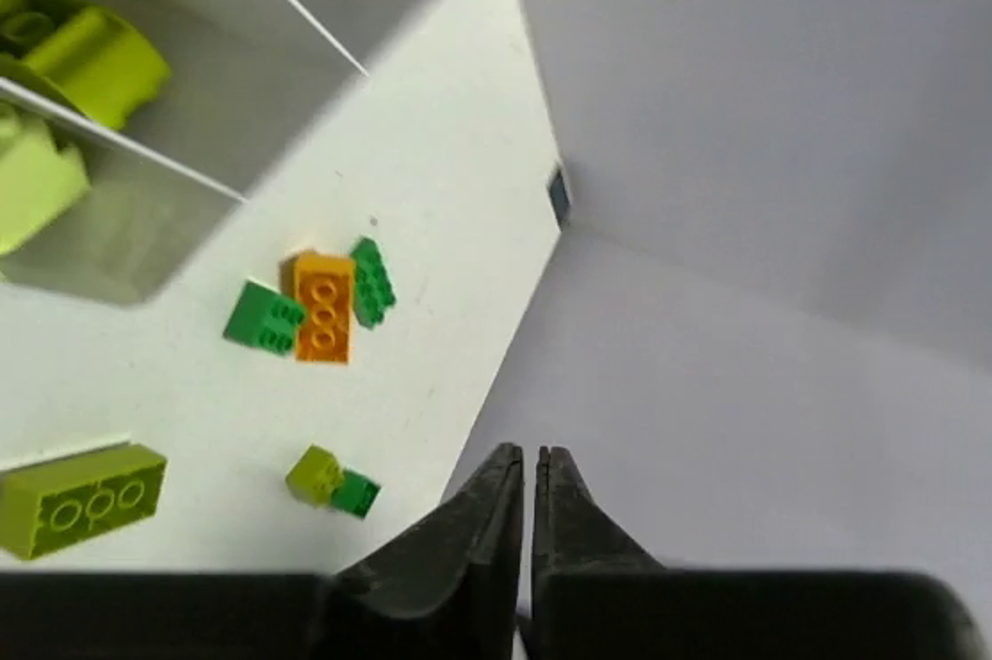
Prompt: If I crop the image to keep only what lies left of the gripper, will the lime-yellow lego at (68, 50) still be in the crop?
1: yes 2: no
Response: 1

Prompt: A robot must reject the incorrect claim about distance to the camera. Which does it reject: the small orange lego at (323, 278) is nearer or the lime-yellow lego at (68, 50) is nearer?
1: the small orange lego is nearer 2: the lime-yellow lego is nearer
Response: 1

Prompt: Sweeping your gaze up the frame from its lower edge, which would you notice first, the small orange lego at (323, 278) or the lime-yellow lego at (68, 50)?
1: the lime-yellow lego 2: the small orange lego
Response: 2

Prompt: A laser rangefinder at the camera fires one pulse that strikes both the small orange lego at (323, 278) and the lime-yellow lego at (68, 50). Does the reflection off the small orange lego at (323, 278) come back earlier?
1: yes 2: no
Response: 2

